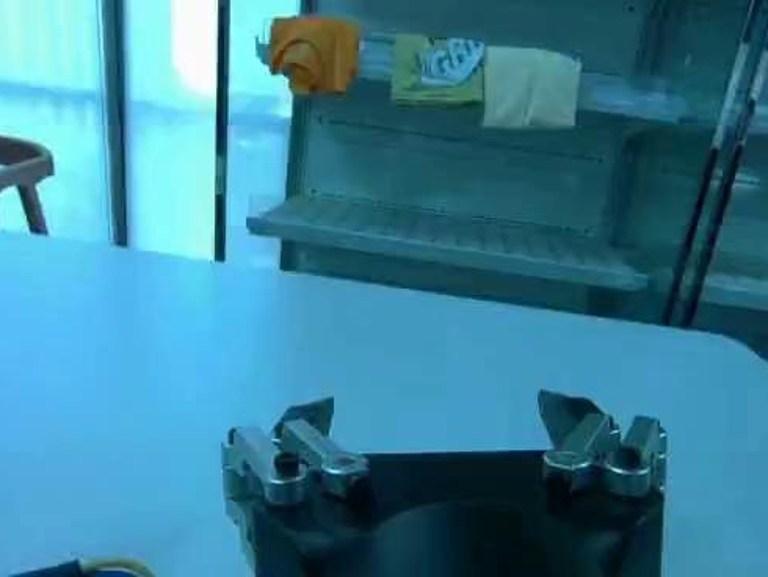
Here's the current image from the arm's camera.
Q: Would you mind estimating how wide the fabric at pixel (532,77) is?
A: Around 18.9 cm.
